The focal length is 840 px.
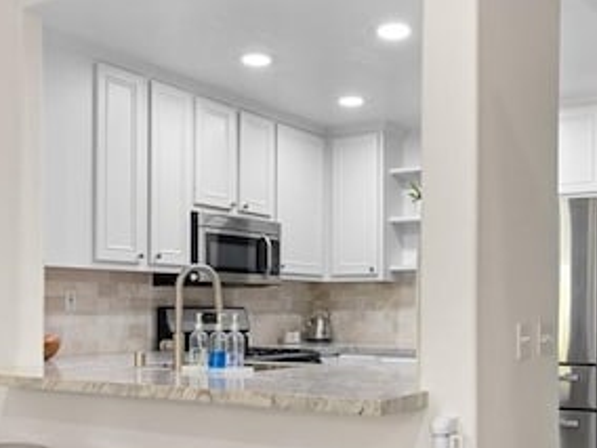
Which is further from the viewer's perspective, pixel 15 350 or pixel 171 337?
pixel 171 337

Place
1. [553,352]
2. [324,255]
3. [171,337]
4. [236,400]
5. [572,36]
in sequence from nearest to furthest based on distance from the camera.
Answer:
[236,400]
[553,352]
[572,36]
[171,337]
[324,255]

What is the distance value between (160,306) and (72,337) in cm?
68

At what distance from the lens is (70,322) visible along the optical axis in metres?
4.35

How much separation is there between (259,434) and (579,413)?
2350 mm

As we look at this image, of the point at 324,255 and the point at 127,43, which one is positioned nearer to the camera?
the point at 127,43

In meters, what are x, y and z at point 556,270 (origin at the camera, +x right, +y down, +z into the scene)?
(0.93, 0.17, 2.98)

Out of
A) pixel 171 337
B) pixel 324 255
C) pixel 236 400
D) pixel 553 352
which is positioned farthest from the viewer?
pixel 324 255

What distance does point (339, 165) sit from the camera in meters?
5.90

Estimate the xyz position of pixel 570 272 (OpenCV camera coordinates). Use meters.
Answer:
(1.45, 0.26, 4.41)

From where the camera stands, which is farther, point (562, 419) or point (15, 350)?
point (562, 419)

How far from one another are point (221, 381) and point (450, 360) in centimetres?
78

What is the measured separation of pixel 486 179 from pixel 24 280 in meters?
1.93

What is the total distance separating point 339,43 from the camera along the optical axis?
4.03 metres

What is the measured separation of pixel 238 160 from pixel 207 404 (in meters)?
2.47

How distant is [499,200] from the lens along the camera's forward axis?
251 centimetres

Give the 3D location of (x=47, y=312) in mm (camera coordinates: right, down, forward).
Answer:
(-1265, 451, 4246)

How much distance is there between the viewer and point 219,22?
3.74 metres

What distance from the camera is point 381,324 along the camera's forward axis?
6.02 m

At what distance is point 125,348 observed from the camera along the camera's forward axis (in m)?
4.66

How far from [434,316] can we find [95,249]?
219 centimetres

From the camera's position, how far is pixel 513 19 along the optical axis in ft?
8.78

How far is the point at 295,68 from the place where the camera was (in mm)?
4476
